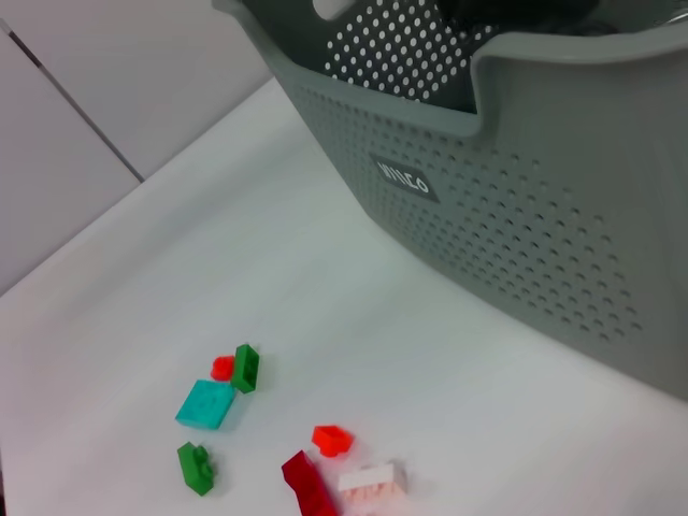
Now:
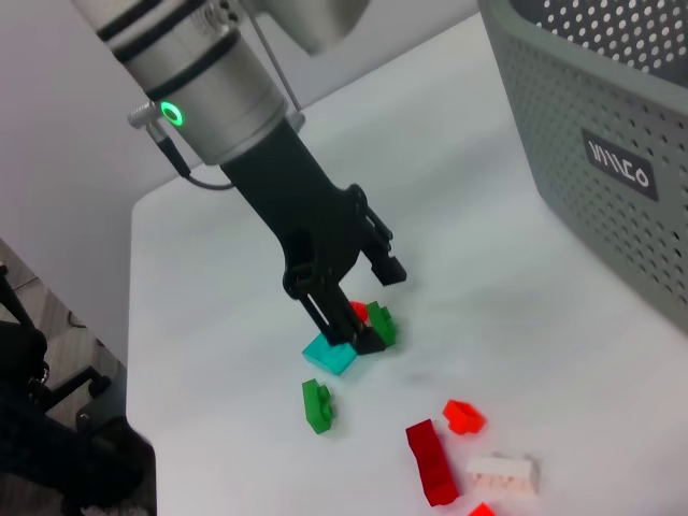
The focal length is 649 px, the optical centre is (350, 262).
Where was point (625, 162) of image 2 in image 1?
[406, 175]
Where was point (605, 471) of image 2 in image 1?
[459, 453]
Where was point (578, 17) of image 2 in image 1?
[361, 52]
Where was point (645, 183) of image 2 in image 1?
[426, 189]
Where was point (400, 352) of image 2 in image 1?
[269, 389]
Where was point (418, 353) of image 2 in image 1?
[284, 390]
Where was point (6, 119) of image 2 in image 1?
out of view
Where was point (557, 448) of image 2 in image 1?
[416, 445]
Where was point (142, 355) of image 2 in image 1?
[14, 466]
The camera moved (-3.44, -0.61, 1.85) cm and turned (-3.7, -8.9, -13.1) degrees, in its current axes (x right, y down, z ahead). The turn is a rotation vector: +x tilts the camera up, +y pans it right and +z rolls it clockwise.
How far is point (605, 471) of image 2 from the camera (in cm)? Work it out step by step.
In image 1: (459, 453)
Lens distortion: small
With the camera's turn undone = (459, 453) rotated by (3.7, 8.9, 13.1) degrees = (519, 446)
Shift in x = 519 - 605 = -86 px
Pixels from centre = 519 - 350 = 169 px
Depth = (focal length * move right - pixels from centre * move ahead) / shift = (649 * (-3.44) - 169 * 1.85) / (-86) = (-2232.56 - 312.65) / (-86) = -2545.21 / (-86) = 29.6 cm
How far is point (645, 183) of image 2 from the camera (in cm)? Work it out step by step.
In image 1: (426, 189)
Lens distortion: small
With the camera's turn undone = (426, 189) rotated by (3.7, 8.9, 13.1) degrees = (552, 175)
Shift in x = 552 - 645 = -93 px
Pixels from centre = 552 - 350 = 202 px
Depth = (focal length * move right - pixels from centre * move ahead) / shift = (649 * (-3.44) - 202 * 1.85) / (-93) = (-2232.56 - 373.7) / (-93) = -2606.26 / (-93) = 28.0 cm
